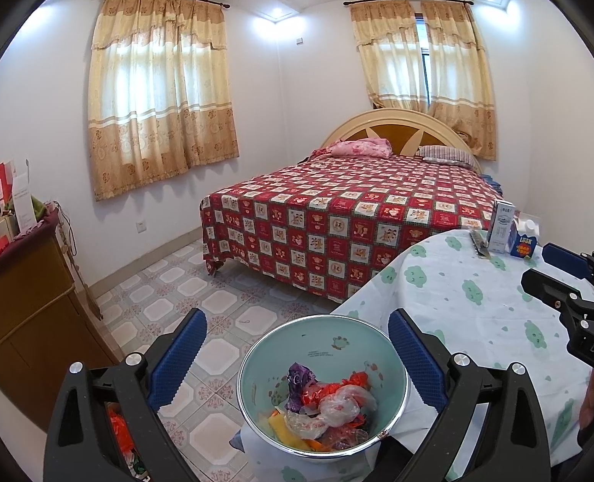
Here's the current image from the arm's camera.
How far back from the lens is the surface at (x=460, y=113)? 177.2 centimeters
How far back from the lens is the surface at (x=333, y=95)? 248.3 centimeters
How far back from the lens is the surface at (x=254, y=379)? 29.4 centimeters
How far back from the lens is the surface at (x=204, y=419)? 65.2 centimeters
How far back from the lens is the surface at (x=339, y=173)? 145.0 centimeters
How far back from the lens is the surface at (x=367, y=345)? 32.4 centimeters
